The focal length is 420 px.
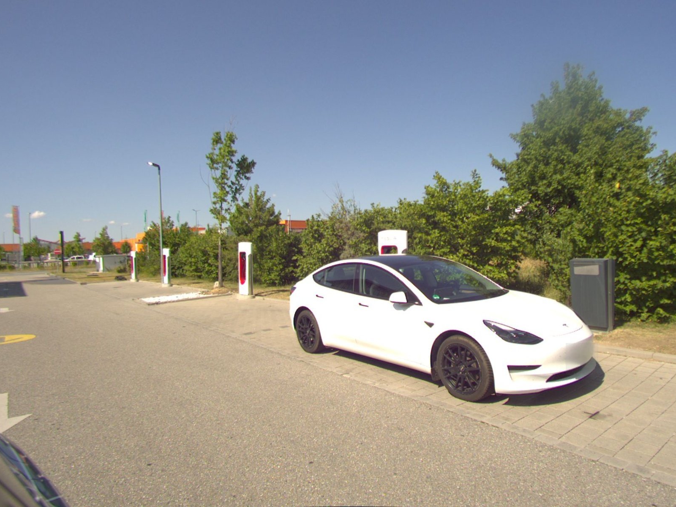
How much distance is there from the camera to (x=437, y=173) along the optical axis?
996cm

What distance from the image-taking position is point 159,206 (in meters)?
21.9

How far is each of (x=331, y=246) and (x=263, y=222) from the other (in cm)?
1458

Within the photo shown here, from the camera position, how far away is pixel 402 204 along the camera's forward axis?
12.9 m

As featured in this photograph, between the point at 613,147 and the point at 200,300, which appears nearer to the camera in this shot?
the point at 613,147

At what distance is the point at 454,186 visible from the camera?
10803 mm

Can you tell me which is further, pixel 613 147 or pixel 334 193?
pixel 334 193

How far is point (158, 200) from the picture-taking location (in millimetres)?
21843

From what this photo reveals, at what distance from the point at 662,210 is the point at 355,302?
17.4ft

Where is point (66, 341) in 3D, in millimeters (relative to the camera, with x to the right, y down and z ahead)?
(-4912, 1552, 7832)

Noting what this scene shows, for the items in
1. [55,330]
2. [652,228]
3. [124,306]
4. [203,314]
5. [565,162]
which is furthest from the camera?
[124,306]

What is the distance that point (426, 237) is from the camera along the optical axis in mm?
9881

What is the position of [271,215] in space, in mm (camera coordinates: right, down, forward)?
(-4411, -2449, 28173)

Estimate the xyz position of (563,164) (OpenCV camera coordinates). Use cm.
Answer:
(536, -205, 980)

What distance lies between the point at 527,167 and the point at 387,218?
3.88m

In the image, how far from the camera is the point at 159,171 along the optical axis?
2182 centimetres

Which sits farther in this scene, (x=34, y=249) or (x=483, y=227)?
(x=34, y=249)

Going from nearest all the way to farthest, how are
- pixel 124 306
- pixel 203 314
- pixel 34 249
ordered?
pixel 203 314 < pixel 124 306 < pixel 34 249

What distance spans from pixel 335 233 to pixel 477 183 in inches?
215

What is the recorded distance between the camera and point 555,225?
1029 centimetres

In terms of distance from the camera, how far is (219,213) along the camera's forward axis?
16143mm

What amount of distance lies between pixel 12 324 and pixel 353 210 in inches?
371

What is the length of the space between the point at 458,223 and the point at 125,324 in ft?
26.0
